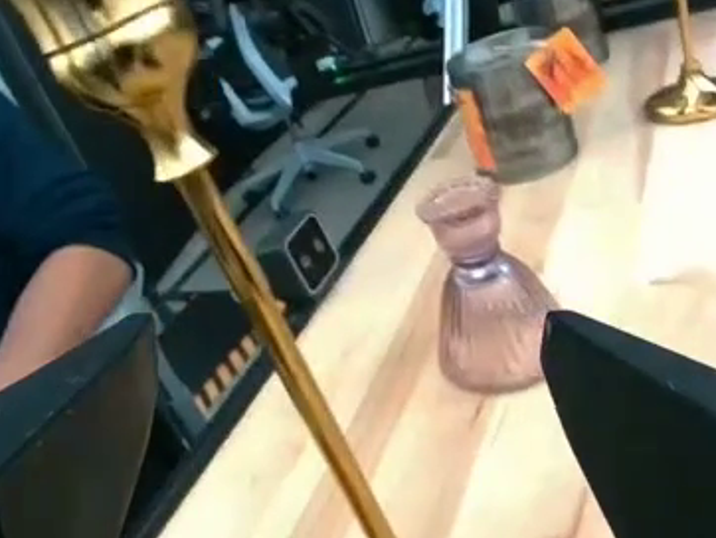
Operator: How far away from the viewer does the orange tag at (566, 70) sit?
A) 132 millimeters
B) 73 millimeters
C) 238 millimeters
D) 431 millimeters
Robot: D) 431 millimeters
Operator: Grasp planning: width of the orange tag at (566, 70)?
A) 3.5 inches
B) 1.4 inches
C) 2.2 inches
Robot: B) 1.4 inches
